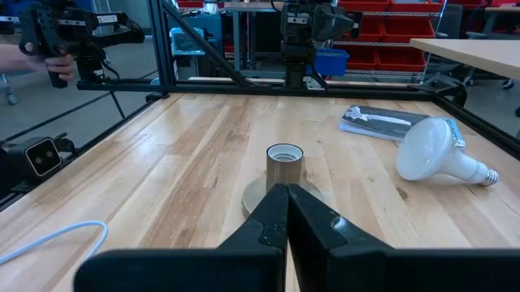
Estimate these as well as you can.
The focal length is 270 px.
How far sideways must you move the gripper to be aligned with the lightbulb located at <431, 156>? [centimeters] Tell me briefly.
20.5 centimetres right, approximately.

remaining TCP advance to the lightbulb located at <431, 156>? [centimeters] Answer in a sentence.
It's 21.1 centimetres.

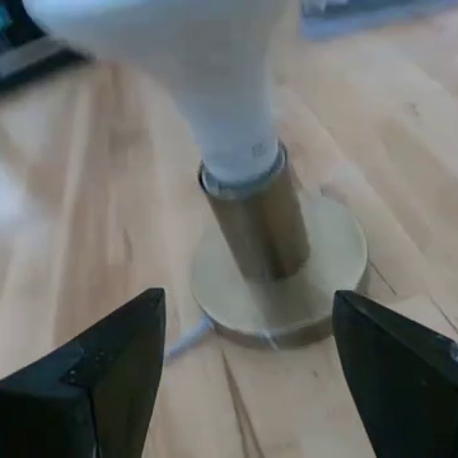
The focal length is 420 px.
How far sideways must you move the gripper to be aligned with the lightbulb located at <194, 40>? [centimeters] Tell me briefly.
1.5 centimetres left, approximately.

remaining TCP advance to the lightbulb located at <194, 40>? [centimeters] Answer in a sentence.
It's 1.8 centimetres.

